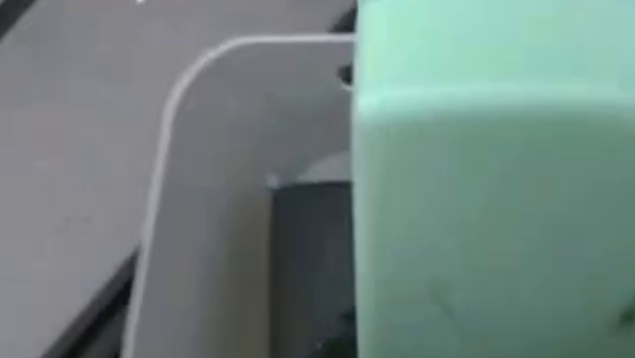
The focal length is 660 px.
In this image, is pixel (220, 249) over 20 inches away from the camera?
no

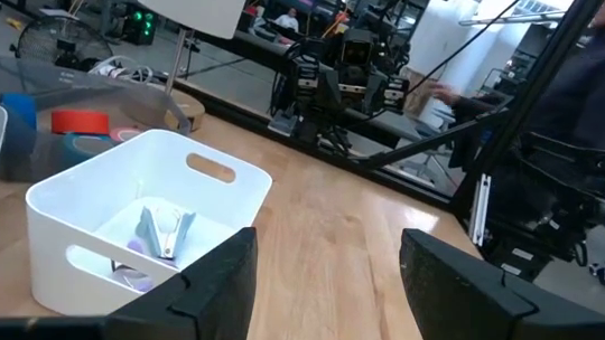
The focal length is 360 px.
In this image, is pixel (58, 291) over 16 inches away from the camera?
no

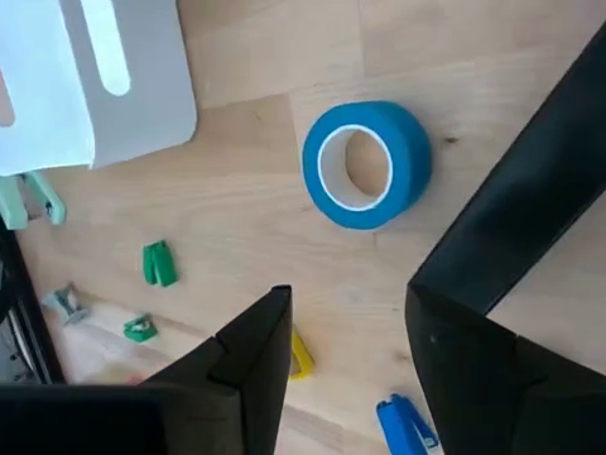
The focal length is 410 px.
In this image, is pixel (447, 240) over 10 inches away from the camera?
no

